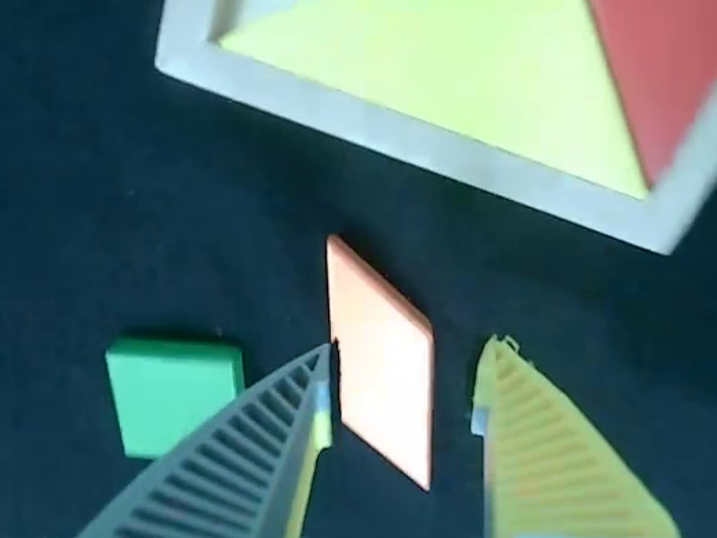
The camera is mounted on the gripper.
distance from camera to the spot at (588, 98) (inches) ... 5.0
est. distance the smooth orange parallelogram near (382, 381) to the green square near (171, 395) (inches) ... 2.2
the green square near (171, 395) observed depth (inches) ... 6.6
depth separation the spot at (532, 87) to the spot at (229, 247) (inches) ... 1.1
